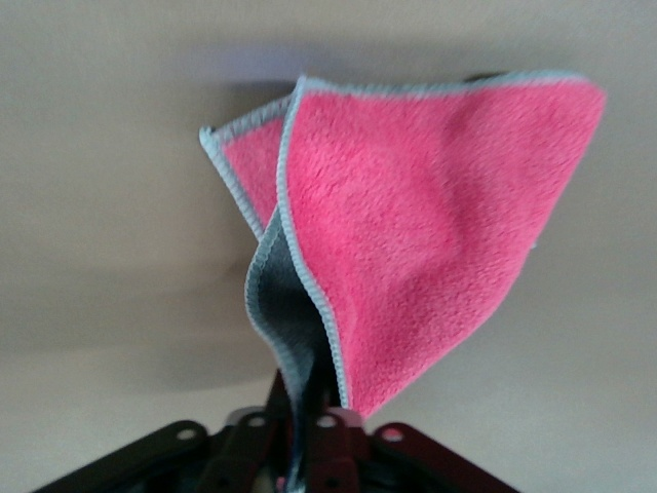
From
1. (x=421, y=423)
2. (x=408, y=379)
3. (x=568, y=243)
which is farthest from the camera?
(x=421, y=423)

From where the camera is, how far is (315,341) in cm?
14.7

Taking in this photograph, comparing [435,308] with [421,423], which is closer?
[435,308]

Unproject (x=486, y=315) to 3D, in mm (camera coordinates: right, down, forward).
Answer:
(67, 29, 172)

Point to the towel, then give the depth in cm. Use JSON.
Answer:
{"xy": [412, 226], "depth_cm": 16.3}

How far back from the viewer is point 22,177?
0.149 meters

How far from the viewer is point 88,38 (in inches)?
5.22

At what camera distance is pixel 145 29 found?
0.441 ft

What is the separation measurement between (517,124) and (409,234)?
0.211 ft

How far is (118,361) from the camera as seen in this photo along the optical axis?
198mm

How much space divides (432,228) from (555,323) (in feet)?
0.454

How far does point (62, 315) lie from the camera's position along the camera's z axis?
18.0 centimetres

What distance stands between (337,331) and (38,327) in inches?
5.73

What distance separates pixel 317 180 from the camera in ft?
0.470

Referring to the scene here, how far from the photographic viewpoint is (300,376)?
0.131m

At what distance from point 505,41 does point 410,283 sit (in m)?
0.106

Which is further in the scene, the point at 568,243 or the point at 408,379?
the point at 568,243

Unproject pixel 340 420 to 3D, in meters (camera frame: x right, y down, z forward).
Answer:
(0.003, 0.051, 0.116)
